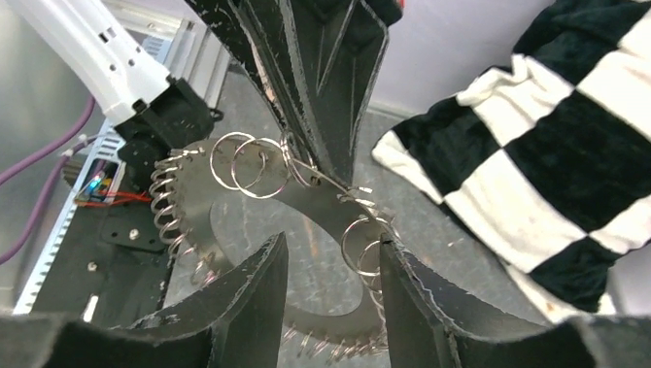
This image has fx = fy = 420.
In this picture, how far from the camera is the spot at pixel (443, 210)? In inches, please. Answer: roughly 25.9 inches
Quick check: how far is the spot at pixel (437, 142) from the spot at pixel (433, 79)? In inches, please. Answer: roughly 6.3 inches
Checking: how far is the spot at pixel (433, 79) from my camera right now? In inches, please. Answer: roughly 30.1 inches
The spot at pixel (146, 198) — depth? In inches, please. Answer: roughly 19.6 inches
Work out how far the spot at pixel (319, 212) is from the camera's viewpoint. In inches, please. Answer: roughly 6.5 inches
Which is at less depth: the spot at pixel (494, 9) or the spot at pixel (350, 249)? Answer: the spot at pixel (350, 249)
